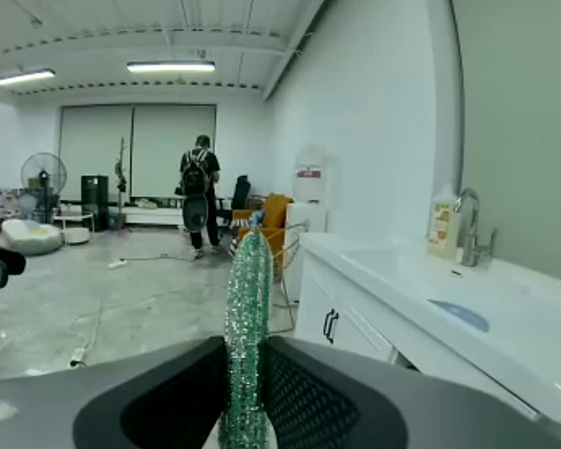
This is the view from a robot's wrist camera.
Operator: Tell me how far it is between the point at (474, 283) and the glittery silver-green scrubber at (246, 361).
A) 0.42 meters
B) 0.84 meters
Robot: B
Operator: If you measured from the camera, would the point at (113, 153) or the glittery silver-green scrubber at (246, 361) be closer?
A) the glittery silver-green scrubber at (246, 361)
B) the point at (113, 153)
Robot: A
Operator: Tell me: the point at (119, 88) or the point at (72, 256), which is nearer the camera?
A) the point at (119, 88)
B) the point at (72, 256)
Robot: B
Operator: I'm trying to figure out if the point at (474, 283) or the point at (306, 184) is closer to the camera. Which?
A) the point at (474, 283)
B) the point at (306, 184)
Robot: A
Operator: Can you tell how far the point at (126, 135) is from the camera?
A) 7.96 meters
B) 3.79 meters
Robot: B
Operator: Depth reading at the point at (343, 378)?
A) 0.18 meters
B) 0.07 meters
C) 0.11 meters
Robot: B
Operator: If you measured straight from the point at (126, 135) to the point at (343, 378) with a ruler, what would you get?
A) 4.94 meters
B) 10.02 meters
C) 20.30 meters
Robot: A
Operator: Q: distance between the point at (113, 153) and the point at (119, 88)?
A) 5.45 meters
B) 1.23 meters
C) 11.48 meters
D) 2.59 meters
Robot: B
